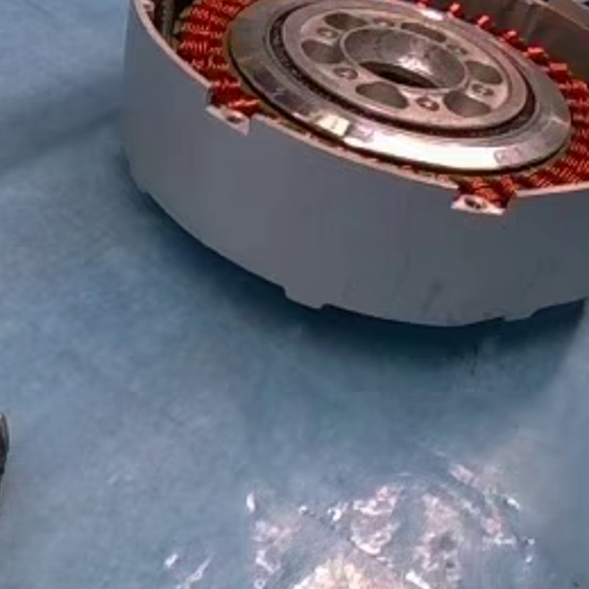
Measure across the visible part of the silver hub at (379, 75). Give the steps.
Real size: about 5.8 cm
Endpoints: (228, 36), (570, 126)
Size in the image = sqrt((570 - 228)^2 + (126 - 36)^2) = 354 px
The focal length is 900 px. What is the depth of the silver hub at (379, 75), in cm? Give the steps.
Depth = focal length * real size / size in the image = 900 * 5.8 / 354 = 14.7 cm
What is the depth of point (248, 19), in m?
0.15
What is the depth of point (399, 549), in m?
0.11
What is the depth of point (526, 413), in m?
0.14
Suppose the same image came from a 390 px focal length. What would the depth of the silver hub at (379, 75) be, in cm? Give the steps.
Depth = focal length * real size / size in the image = 390 * 5.8 / 354 = 6.4 cm
